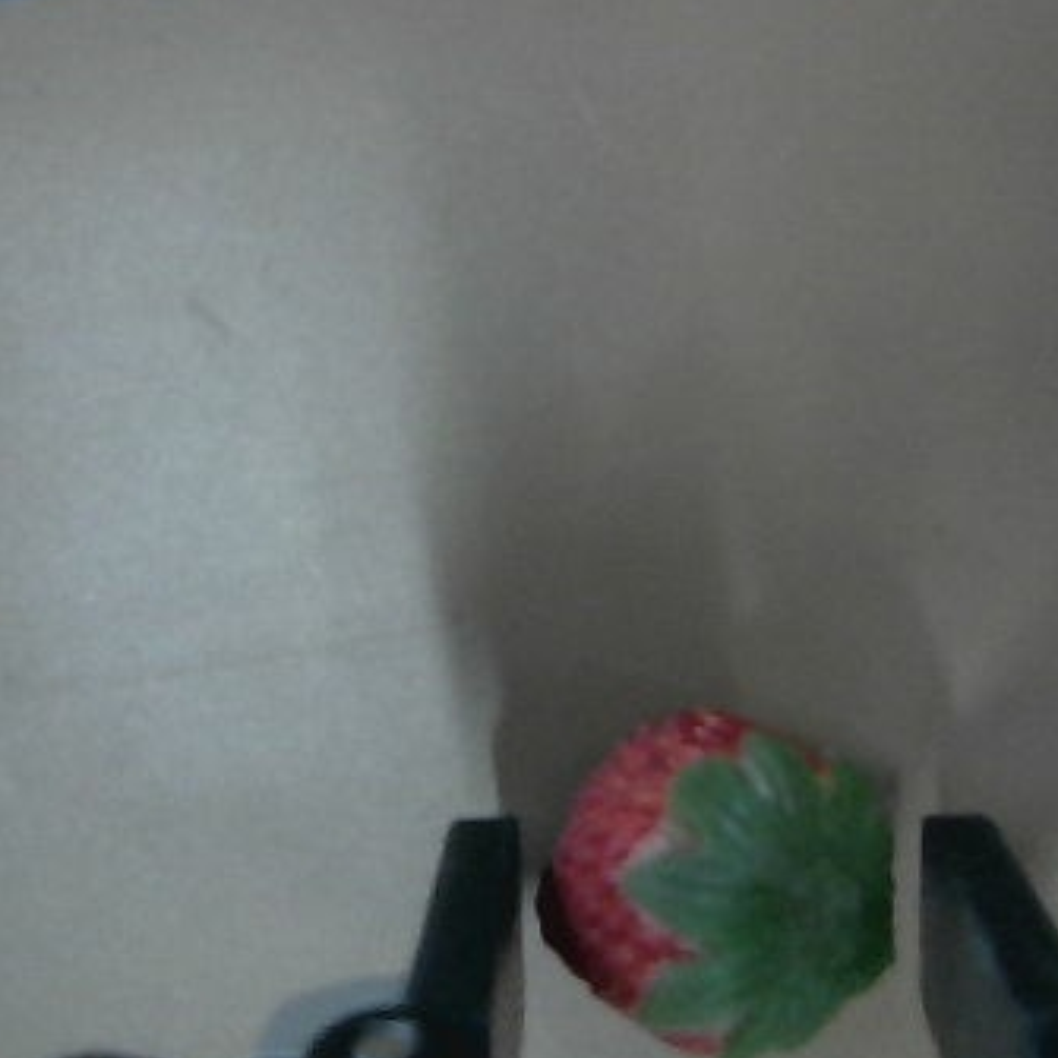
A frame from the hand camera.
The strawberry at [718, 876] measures 3.2 centimetres across.
